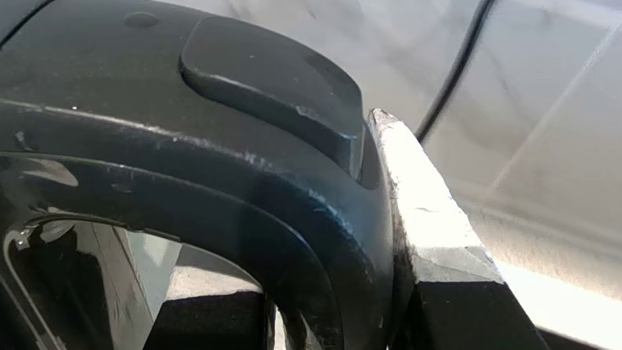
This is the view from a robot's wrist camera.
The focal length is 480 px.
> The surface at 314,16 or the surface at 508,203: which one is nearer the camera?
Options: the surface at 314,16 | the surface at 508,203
the surface at 314,16
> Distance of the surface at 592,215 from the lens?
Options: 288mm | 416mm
416mm
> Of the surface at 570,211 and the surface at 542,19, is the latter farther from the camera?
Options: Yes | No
No
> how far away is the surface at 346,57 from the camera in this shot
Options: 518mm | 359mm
359mm
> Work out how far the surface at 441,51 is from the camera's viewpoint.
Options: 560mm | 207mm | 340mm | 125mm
340mm
